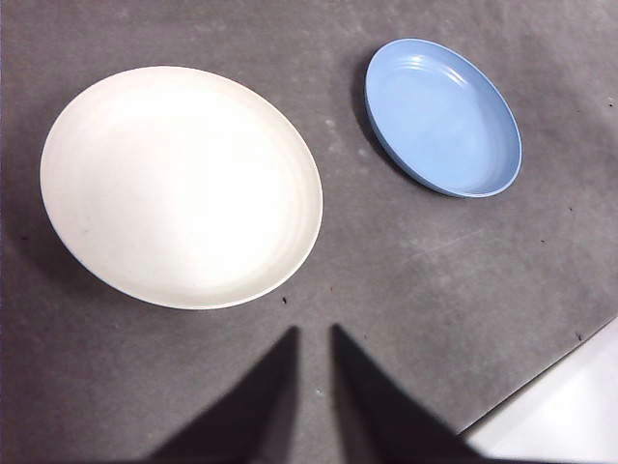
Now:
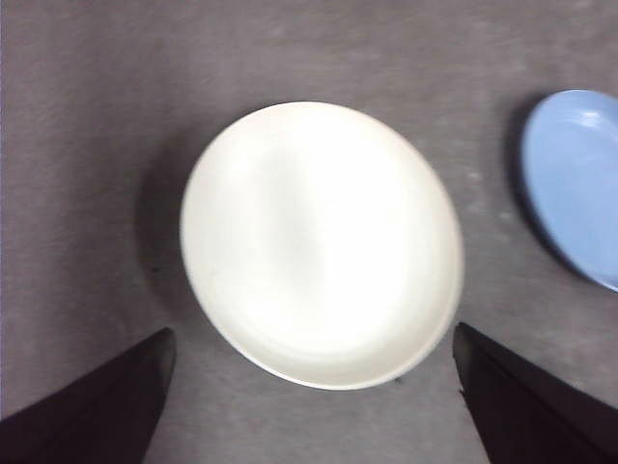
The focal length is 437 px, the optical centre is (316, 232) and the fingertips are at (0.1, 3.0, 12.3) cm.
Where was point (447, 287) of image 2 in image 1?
[315, 213]
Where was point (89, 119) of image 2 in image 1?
out of view
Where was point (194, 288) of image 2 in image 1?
[66, 246]
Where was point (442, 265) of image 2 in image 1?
[308, 195]
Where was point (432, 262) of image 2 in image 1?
[298, 194]
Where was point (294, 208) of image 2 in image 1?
[158, 164]
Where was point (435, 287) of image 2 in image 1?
[305, 214]
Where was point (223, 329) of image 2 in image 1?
[102, 276]
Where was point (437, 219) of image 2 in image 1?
[297, 157]
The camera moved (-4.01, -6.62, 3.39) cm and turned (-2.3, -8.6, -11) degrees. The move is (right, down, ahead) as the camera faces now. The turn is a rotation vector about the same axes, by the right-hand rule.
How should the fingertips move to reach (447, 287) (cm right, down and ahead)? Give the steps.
In image 1: (315, 213)
Lens distortion: small
With the camera's turn undone = (315, 213) rotated by (2.3, 8.6, 11) degrees = (386, 202)
Disparity in y = 202 - 287 = -85 px
Pixels from centre = 202 - 232 = -30 px
Depth = (focal length × move down - pixels from centre × move ahead) / disparity = (437 × (-6.62) - (-30) × 3.39) / (-85) = (-2892.94 - (-101.7)) / (-85) = -2791.24 / (-85) = 32.8 cm
Right of the camera = (x - centre x) × depth / focal length = (447 - 316) × 32.8 / 437 = 9.8 cm
Down from the camera = (y - centre y) × depth / focal length = (287 - 232) × 32.8 / 437 = 4.1 cm
From the fingertips = (right, down, depth) - fingertips = (9.8, 4.1, 32.8) - (0.1, 3.0, 12.3) = (9.7, 1.1, 20.5) cm
Between the fingers? no
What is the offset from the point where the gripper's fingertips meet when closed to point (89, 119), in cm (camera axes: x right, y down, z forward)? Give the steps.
In image 1: out of view, so can't triangulate
Estimated depth ≈ 29.8 cm
Right of the camera ≈ -15.3 cm
Down from the camera ≈ -7.7 cm
From the fingertips = (right, down, depth) - fingertips = (-15.3, -7.7, 29.8) - (0.1, 3.0, 12.3) = (-15.4, -10.7, 17.5) cm
Between the fingers? no
